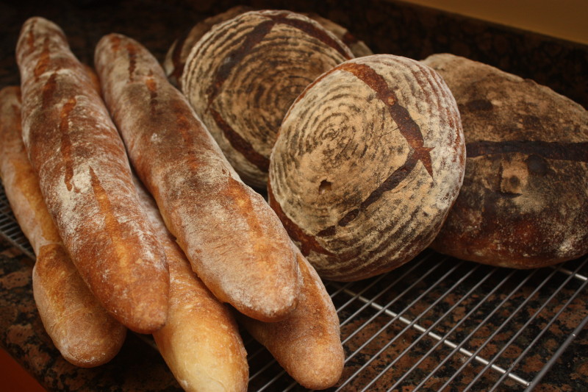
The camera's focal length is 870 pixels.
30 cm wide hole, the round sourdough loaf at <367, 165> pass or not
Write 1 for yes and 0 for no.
1
